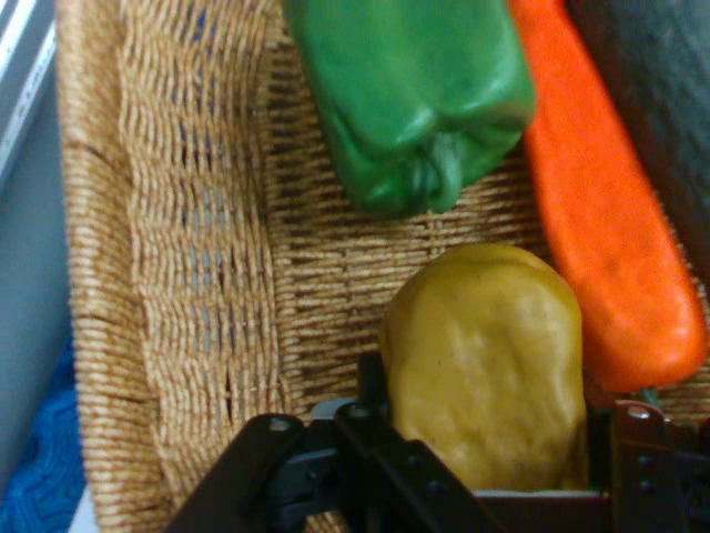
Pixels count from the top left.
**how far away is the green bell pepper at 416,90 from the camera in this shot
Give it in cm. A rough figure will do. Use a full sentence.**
The green bell pepper at 416,90 lies at roughly 18 centimetres from the camera.

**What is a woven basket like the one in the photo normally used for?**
It is normally used for holding, storing or carrying things.

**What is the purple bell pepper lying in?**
The bell pepper is green, and it's in a woven basket.

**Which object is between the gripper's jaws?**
The yellow-brown, potato-like object is between the gripper's jaws.

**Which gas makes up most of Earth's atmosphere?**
Nitrogen

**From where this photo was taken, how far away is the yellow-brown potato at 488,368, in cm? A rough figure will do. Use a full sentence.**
From where the picture was taken, the yellow-brown potato at 488,368 is about 15 centimetres away.

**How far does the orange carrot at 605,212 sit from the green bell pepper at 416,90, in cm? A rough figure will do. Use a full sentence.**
The distance separating the green bell pepper at 416,90 and the orange carrot at 605,212 is roughly 7 centimetres.

